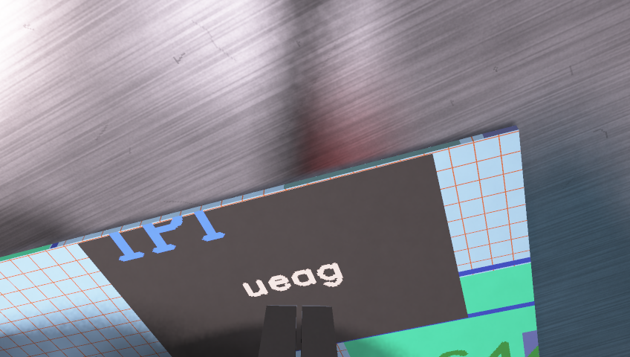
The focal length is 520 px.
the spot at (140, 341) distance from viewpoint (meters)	0.245
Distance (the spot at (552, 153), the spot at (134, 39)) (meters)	0.145
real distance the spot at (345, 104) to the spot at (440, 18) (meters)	0.040
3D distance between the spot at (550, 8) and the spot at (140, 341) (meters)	0.219
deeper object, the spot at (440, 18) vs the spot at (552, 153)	spot at (552, 153)
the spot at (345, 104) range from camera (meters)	0.171
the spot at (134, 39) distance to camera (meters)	0.157
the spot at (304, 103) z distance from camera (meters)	0.171
